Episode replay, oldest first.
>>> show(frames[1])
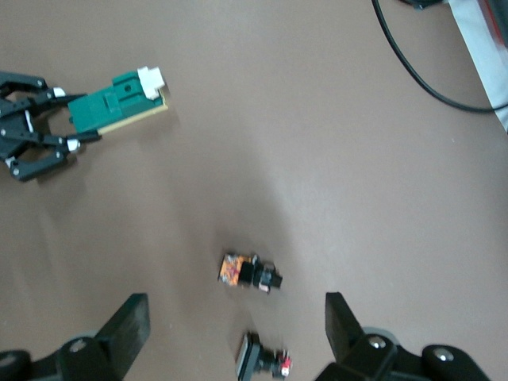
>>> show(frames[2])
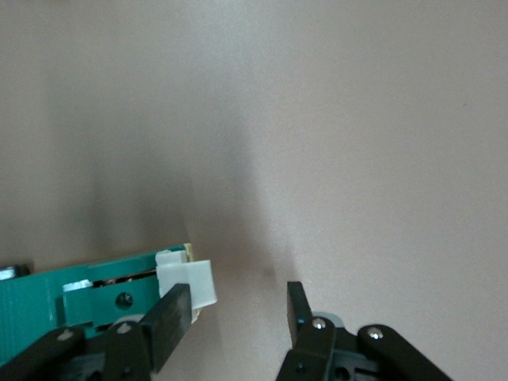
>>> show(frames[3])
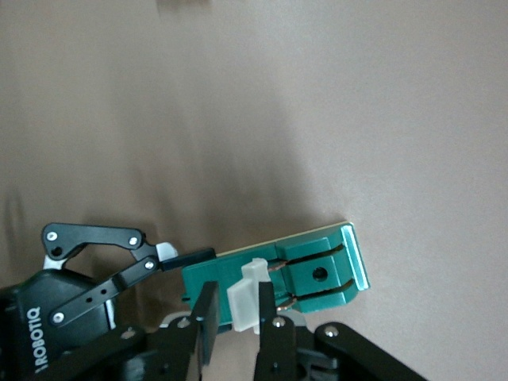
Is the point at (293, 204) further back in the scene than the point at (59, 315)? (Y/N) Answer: Y
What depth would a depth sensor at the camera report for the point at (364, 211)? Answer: roughly 0.221 metres
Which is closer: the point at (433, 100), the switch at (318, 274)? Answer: the switch at (318, 274)
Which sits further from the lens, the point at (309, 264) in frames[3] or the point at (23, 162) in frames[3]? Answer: the point at (23, 162) in frames[3]
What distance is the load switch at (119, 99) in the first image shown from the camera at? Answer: roughly 0.379 metres
